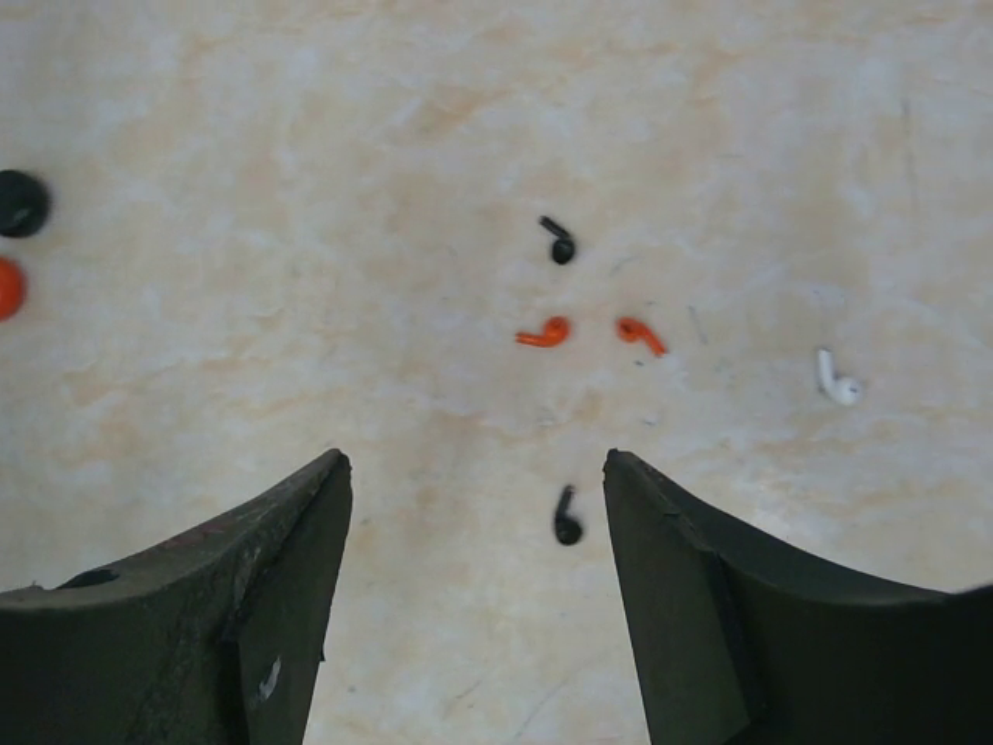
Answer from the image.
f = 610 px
In which lateral direction, left or right, does the black earbud @ (x=567, y=517) sit relative to the gripper? right
How far do the arm's fingertips sit from the loose white earbud @ (x=843, y=391) in cm? 25.9 cm
How far forward must the end effector still travel before its fingertips draw level with the black earbud @ (x=567, y=517) in cm? 8.2 cm
